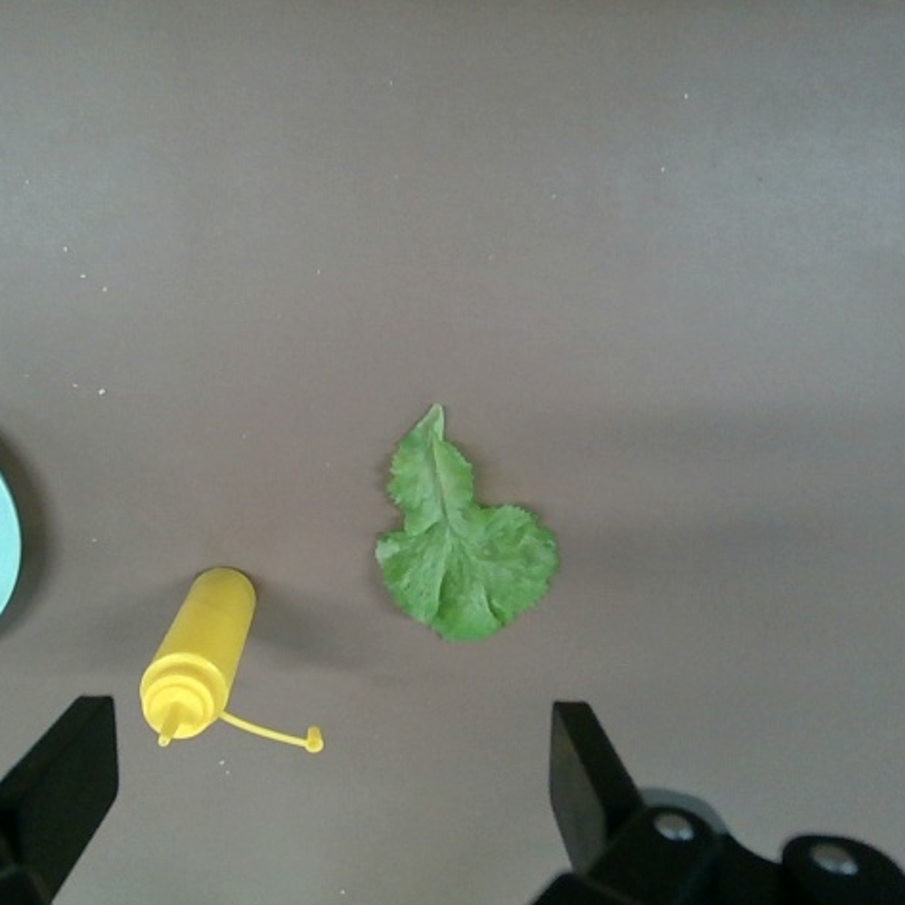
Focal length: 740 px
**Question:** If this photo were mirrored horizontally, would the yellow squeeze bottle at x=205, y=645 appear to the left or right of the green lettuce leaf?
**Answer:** Right

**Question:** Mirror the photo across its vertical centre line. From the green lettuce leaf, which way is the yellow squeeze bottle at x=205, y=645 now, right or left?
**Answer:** Right

